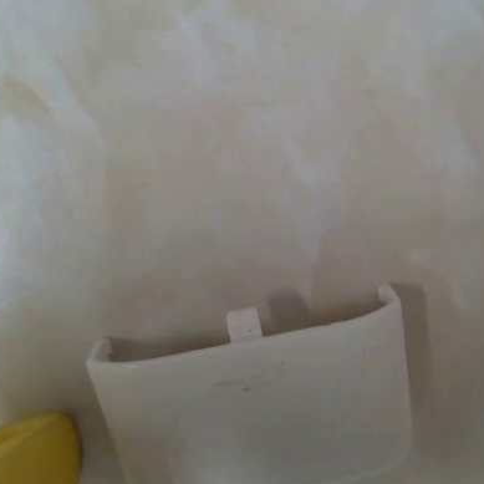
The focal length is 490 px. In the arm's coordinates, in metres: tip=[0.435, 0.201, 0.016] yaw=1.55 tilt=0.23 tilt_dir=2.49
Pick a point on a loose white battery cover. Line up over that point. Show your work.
Loose white battery cover: pixel (258, 398)
Going straight down, the gripper lands at: (304, 439)
Error right in the image ≈ -0.009 m
Error up in the image ≈ 0.013 m
Image right, in the arm's axes = (cos(yaw), sin(yaw)) = (cos(1.55), sin(1.55)) = (0.021, 1.000)
Image up, in the arm's axes = (-sin(yaw), cos(yaw)) = (-1.000, 0.021)
Move = error right * image right + error up * image up = -0.009 * (0.021, 1.000) + 0.013 * (-1.000, 0.021) = (-0.013, -0.009) m
New position = tip + move = (0.435, 0.201) + (-0.013, -0.009) = (0.422, 0.192) m
Distance to move = sqrt((-0.013)^2 + (-0.009)^2) = 0.016 m
Lined up already (within 0.02 m)? 0.016 < 0.02, so yes
